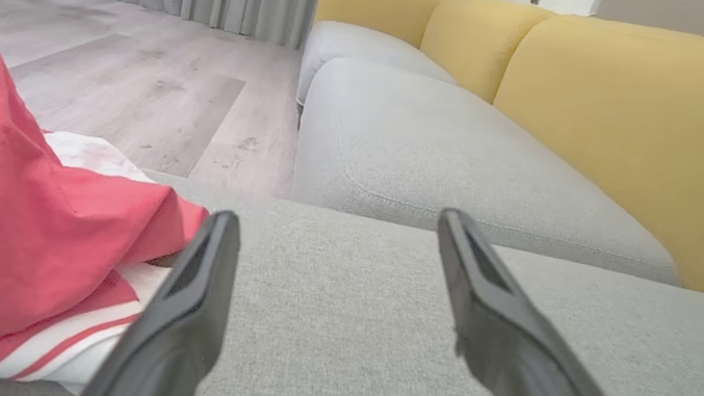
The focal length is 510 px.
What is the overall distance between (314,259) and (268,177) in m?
1.119

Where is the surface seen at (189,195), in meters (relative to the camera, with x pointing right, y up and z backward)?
(-0.137, 0.002, -0.425)

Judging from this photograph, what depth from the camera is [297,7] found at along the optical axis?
351.7 cm

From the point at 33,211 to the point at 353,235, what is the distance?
265 millimetres

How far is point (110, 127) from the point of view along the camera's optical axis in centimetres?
145.0

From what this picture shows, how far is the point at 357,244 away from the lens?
1.395ft

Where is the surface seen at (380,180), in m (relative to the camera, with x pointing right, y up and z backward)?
(0.039, 0.025, -0.714)

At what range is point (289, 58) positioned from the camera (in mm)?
3225

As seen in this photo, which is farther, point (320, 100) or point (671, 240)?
point (320, 100)

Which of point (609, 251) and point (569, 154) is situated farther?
point (569, 154)

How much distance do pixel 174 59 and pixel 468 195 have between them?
201.6 cm

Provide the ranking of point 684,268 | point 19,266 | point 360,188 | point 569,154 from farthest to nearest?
point 569,154, point 684,268, point 360,188, point 19,266

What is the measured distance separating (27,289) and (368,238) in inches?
11.05

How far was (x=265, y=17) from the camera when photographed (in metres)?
3.521

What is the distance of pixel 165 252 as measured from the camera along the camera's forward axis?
300mm

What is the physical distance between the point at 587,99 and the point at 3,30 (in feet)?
7.210

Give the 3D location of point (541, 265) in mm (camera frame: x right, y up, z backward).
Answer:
(185, -66, -505)

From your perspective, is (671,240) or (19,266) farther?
(671,240)

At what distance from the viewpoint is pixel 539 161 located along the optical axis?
1.030m

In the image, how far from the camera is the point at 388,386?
0.931 feet

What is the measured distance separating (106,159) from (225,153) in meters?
1.184

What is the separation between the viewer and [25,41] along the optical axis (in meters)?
1.971

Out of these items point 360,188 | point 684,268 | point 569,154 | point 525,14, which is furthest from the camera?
point 525,14
